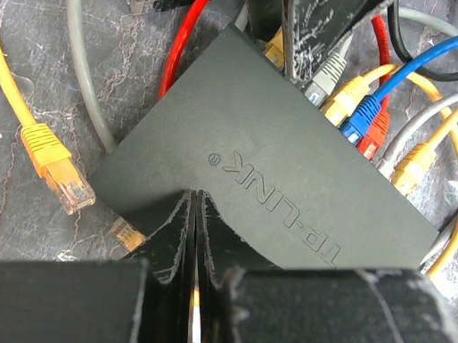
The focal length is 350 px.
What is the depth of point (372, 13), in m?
0.14
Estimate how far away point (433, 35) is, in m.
0.24
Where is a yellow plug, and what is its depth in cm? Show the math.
Position in the image: (410, 171)
Edges: (403, 158), (423, 176)
Span in the image = sqrt((423 - 403)^2 + (176 - 158)^2) = 27 px
True span ≈ 1.5 cm
Distance = focal length * true span / span in the image = 350 * 1.5 / 27 = 19.4 cm
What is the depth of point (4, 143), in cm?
16.8
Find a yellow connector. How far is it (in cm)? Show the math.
Position in the image: (51, 158)
Edges: (39, 176), (70, 157)
Span in the image = sqrt((70 - 39)^2 + (176 - 157)^2) = 36 px
True span ≈ 1.5 cm
Distance = focal length * true span / span in the image = 350 * 1.5 / 36 = 14.6 cm
